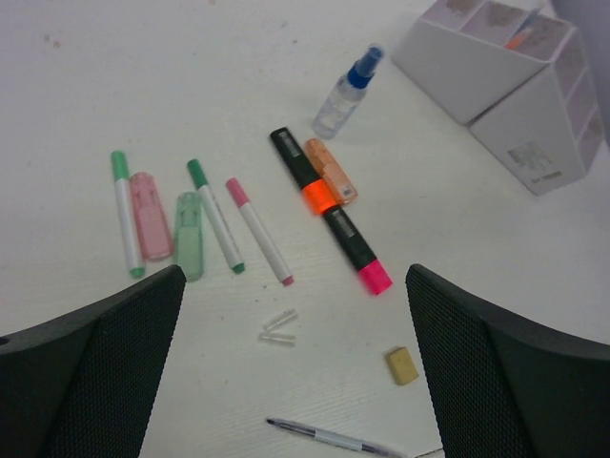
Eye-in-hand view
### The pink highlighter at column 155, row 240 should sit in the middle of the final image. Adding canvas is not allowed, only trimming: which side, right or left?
right

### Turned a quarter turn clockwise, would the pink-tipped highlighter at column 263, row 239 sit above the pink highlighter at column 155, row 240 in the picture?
no

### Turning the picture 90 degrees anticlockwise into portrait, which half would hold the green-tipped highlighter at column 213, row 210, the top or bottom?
bottom

